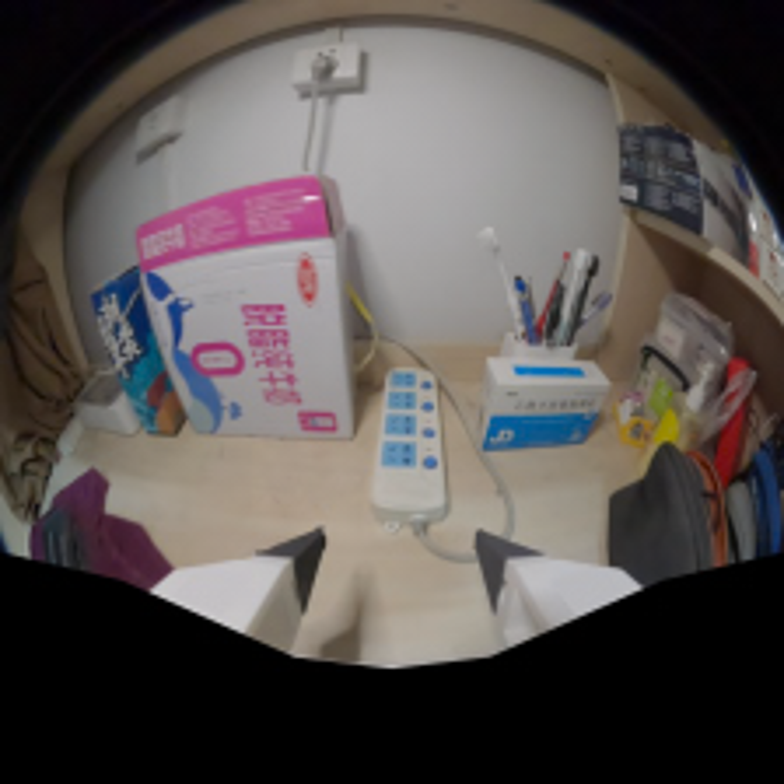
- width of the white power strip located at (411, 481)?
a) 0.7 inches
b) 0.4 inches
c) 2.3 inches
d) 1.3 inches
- c) 2.3 inches
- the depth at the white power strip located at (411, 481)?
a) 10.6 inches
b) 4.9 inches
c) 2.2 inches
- a) 10.6 inches
